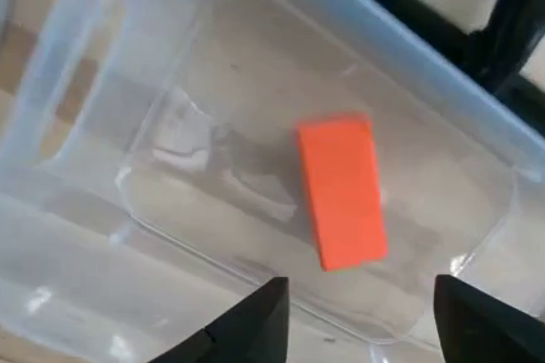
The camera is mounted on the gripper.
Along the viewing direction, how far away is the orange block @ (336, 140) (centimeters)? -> 15.7 cm
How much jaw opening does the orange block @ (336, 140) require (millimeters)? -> 28 mm
